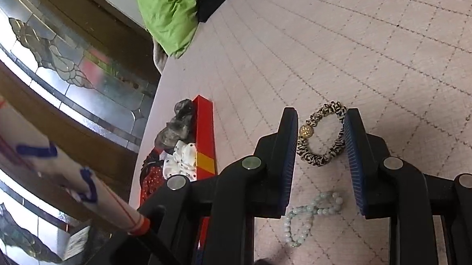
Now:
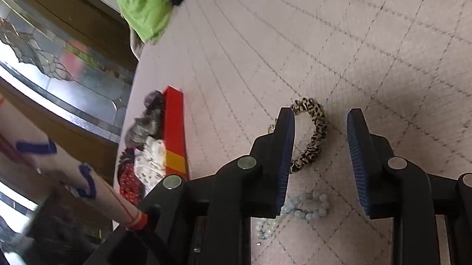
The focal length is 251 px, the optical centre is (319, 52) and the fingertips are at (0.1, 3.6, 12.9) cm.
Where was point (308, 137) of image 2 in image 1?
[335, 134]
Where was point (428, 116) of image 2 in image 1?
[436, 112]
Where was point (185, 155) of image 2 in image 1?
[215, 158]
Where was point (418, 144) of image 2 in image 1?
[429, 136]
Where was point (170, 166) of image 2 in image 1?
[201, 166]
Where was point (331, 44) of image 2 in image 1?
[354, 56]
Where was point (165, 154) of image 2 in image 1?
[196, 155]
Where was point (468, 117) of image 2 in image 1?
[469, 112]
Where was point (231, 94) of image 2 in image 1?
[262, 102]
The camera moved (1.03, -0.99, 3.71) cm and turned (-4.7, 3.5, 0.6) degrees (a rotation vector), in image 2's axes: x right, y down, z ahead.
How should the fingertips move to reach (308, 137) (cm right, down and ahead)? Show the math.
Match in image 1: (335, 134)
Lens distortion: small
Without the rotation = (335, 134) rotated by (4.7, -3.5, -0.6) degrees = (320, 112)
Disparity in y = 112 - 137 = -25 px
Pixels from centre = 112 - 52 = 60 px
Depth = (focal length · move down - pixels from centre · move ahead) / disparity = (251 · (-0.99) - 60 · 3.71) / (-25) = (-248.49 - 222.6) / (-25) = -471.09 / (-25) = 18.8 cm
Right of the camera ≈ -0.9 cm
Down from the camera ≈ 6.7 cm
Offset = (right, down, depth) - fingertips = (-0.9, 6.7, 18.8) - (0.1, 3.6, 12.9) = (-1.0, 3.1, 5.9) cm
Would the fingertips close on that exact spot? no
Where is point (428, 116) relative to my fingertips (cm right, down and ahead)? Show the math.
Match in image 1: (436, 112)
Lens distortion: large, but it has little effect on this depth
Without the rotation = (436, 112) rotated by (4.7, -3.5, -0.6) degrees = (417, 88)
Disparity in y = 88 - 116 = -28 px
Pixels from centre = 88 - 52 = 36 px
Depth = (focal length · move down - pixels from centre · move ahead) / disparity = (251 · (-0.99) - 36 · 3.71) / (-28) = (-248.49 - 133.56) / (-28) = -382.05 / (-28) = 13.6 cm
Right of the camera ≈ 6.5 cm
Down from the camera ≈ 3.9 cm
Offset = (right, down, depth) - fingertips = (6.5, 3.9, 13.6) - (0.1, 3.6, 12.9) = (6.4, 0.3, 0.7) cm
Would the fingertips close on that exact spot? no
